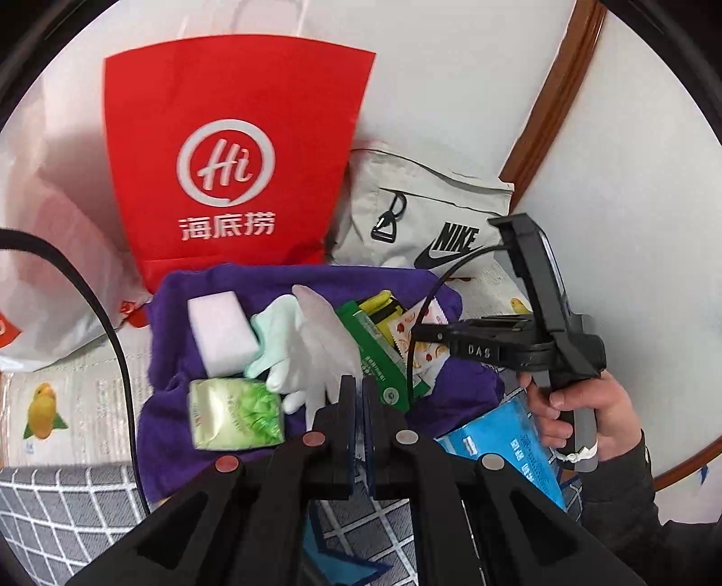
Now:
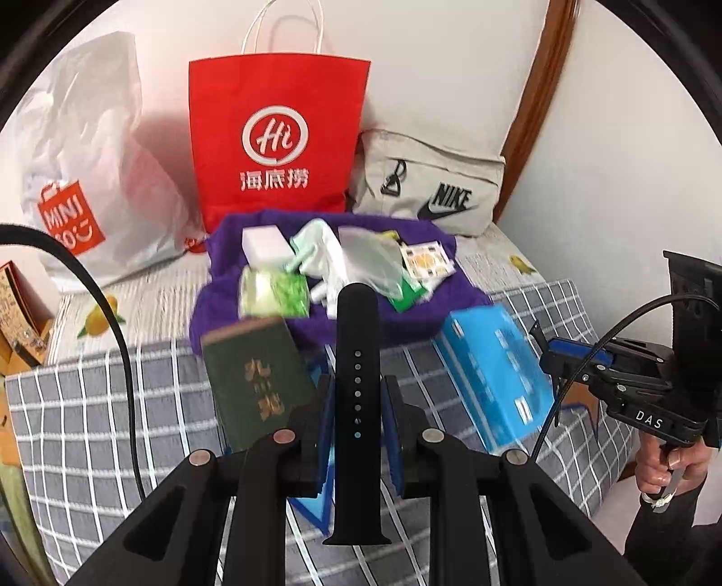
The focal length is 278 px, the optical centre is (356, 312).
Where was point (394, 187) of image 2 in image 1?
[388, 230]
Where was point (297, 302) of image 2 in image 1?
[267, 423]
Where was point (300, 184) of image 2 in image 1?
[263, 230]
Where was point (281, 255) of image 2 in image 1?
[242, 351]
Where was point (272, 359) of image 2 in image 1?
hidden
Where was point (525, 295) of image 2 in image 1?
hidden
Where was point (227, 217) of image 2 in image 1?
[168, 276]
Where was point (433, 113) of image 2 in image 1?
[434, 126]
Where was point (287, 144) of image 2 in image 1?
[243, 177]
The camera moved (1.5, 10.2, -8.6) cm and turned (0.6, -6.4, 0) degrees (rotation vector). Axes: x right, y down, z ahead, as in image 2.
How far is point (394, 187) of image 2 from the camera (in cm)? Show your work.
Same point in image 1: (388, 230)
Lens distortion: too large to triangulate
Estimated depth: about 41.2 cm
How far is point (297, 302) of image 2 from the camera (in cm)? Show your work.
Same point in image 1: (267, 423)
Lens distortion: too large to triangulate
Estimated depth: about 29.4 cm
